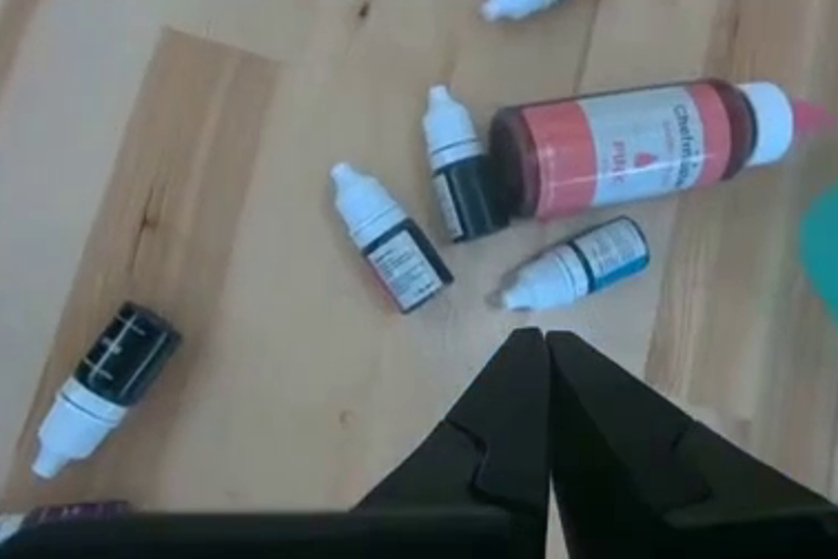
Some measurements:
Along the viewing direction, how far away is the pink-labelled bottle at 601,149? 21.2 centimetres
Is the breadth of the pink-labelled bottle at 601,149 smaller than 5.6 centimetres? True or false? True
